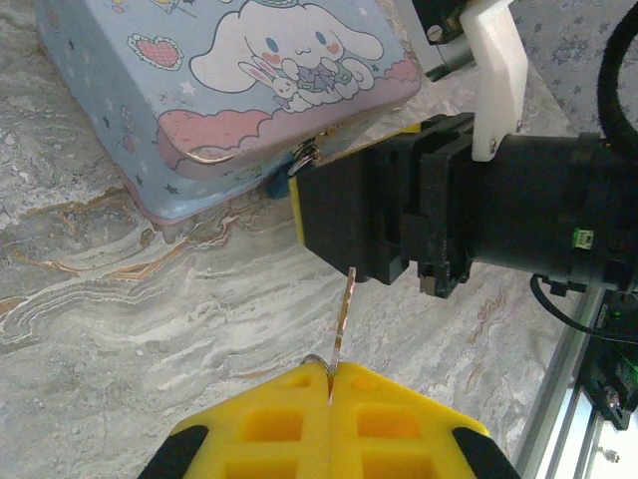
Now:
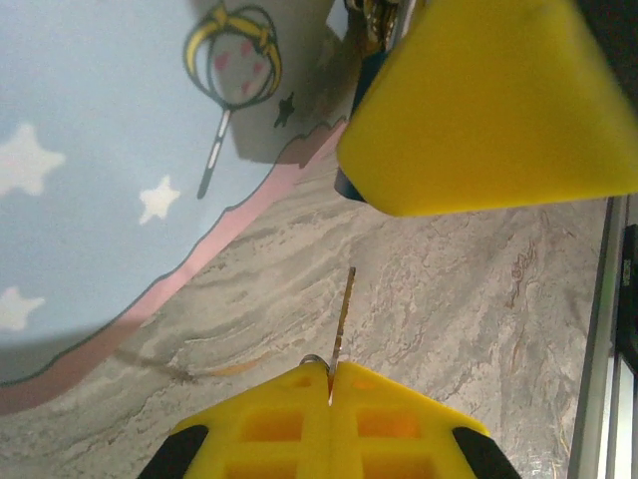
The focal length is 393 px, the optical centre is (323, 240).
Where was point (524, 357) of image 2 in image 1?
[478, 383]
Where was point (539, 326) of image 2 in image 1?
[497, 359]
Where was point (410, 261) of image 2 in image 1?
[387, 306]
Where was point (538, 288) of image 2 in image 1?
[502, 328]
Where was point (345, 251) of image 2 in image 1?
[336, 299]
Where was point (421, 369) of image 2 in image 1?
hidden
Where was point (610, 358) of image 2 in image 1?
[569, 389]
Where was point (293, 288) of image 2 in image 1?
[297, 324]
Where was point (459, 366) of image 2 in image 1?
[417, 385]
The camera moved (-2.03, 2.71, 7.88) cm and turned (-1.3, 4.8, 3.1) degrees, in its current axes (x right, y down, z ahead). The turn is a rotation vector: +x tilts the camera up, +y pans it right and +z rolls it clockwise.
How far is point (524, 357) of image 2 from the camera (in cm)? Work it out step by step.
Match in image 1: (478, 383)
Lens distortion: small
With the camera's turn undone = (478, 383) rotated by (1.3, -4.8, -3.1) degrees = (447, 362)
Shift in x = 447 - 524 = -77 px
Pixels from centre = 447 - 323 = 124 px
Depth = (focal length * move right - pixels from centre * move ahead) / shift = (393 * (-2.03) - 124 * 7.88) / (-77) = (-797.79 - 977.12) / (-77) = -1774.91 / (-77) = 23.1 cm
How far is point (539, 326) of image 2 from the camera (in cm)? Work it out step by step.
Match in image 1: (497, 359)
Lens distortion: small
With the camera's turn undone = (497, 359) rotated by (1.3, -4.8, -3.1) degrees = (464, 337)
Shift in x = 464 - 539 = -75 px
Pixels from centre = 464 - 323 = 141 px
Depth = (focal length * move right - pixels from centre * move ahead) / shift = (393 * (-2.03) - 141 * 7.88) / (-75) = (-797.79 - 1111.08) / (-75) = -1908.87 / (-75) = 25.5 cm
